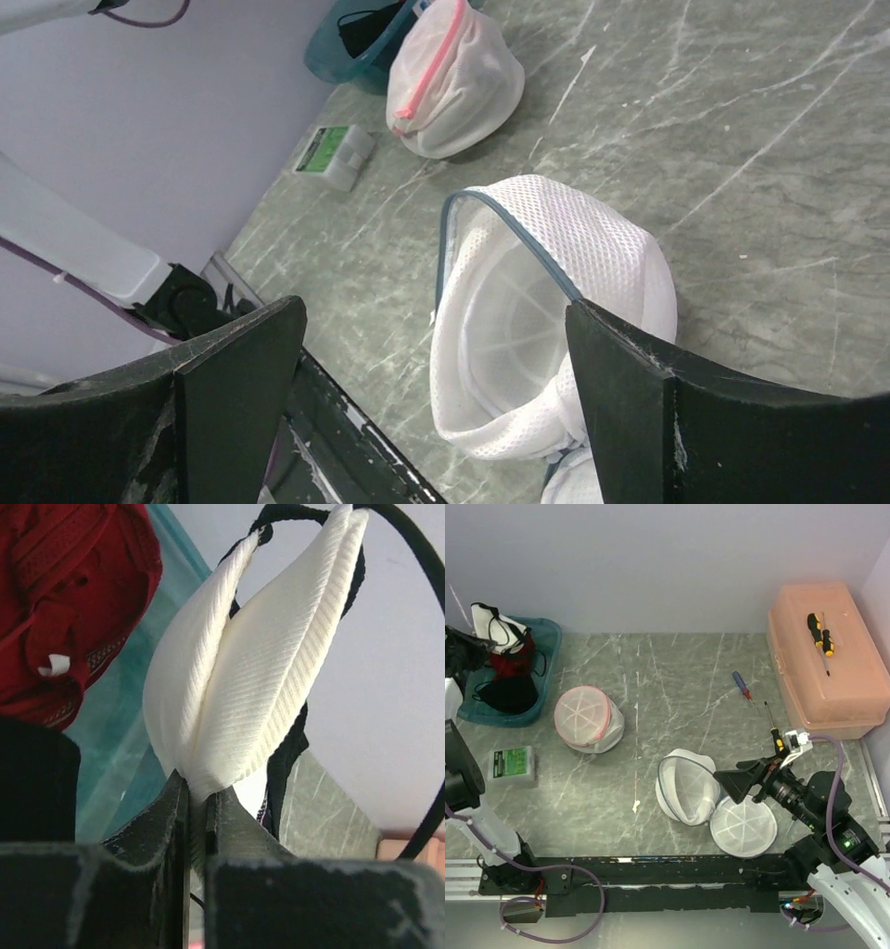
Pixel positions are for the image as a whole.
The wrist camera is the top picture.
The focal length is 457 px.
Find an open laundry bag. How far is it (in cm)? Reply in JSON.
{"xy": [588, 252], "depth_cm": 24.8}
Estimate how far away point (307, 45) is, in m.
0.74
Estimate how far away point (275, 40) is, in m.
0.75
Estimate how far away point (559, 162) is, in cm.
42.3
